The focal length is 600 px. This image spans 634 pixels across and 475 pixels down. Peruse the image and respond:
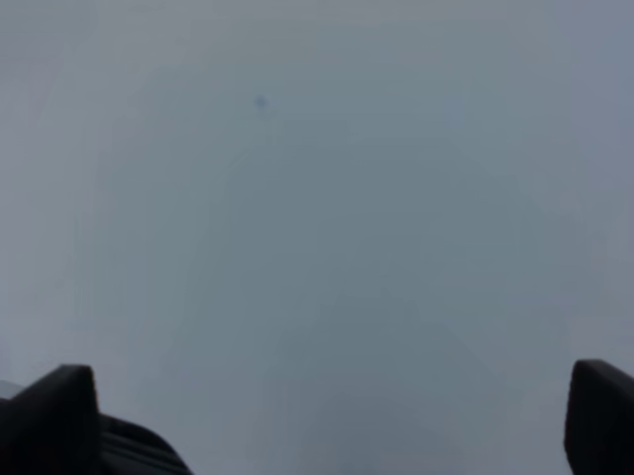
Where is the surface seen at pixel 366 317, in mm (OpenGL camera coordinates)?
(27, -46, -357)

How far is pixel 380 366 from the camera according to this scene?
0.351 meters

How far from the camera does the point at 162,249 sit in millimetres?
366

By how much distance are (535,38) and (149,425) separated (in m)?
0.340

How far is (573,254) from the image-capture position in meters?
0.365

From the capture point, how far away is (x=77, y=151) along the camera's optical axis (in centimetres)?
37.9

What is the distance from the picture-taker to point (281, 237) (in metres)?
0.367

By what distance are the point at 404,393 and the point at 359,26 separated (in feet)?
0.776

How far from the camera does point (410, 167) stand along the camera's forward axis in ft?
1.240

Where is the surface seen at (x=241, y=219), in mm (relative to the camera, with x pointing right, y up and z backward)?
(-49, 13, -370)

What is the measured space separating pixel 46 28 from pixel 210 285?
0.205m

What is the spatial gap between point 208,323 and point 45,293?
0.098 m

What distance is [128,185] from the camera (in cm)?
37.5

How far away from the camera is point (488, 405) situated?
0.346 metres

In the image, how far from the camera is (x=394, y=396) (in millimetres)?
347

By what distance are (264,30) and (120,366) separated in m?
0.231

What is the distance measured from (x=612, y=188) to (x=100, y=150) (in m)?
0.318

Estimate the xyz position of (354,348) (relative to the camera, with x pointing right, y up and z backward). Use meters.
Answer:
(0.020, -0.064, -0.353)
